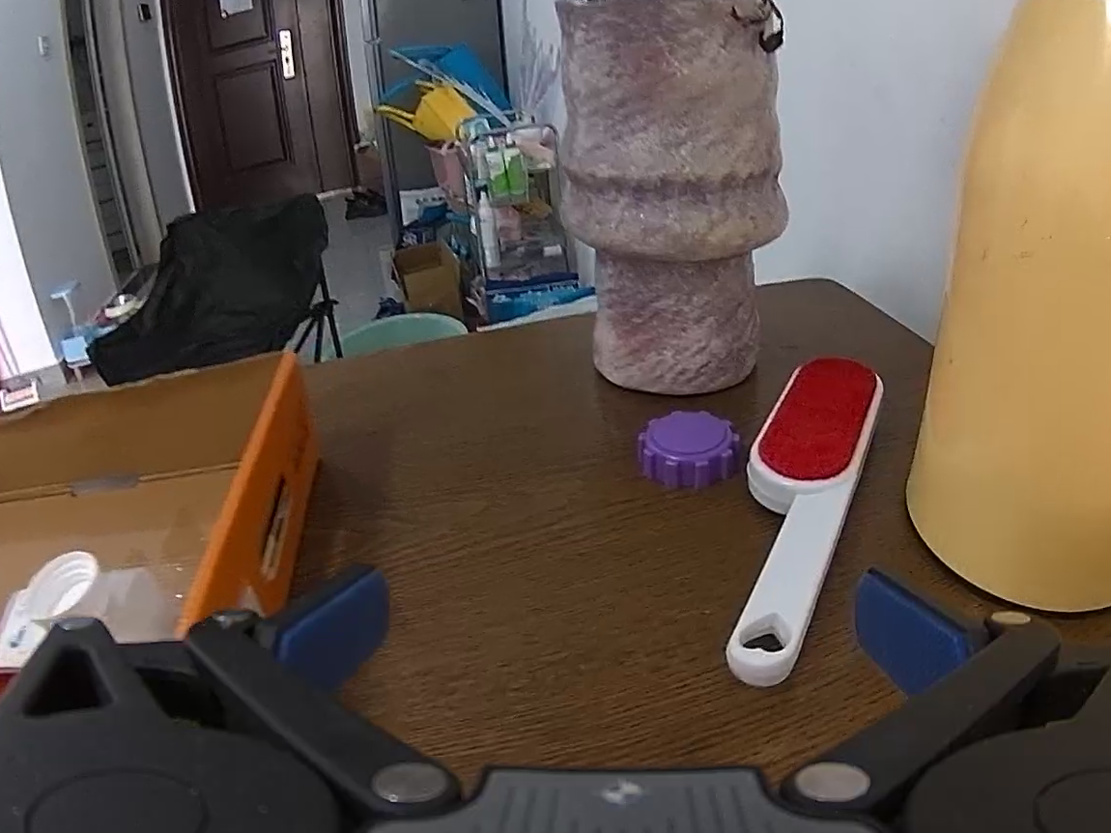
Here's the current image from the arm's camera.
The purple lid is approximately 54 millimeters in width.
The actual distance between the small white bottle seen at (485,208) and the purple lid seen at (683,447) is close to 1678 millimeters.
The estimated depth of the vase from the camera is 363 millimeters.
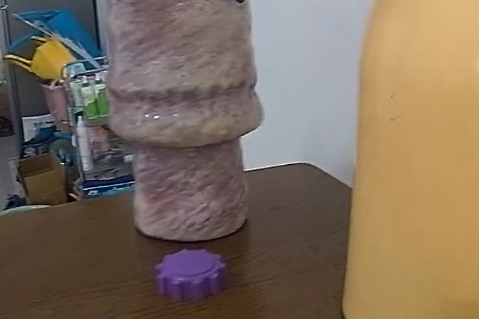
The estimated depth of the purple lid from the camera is 402 millimeters.
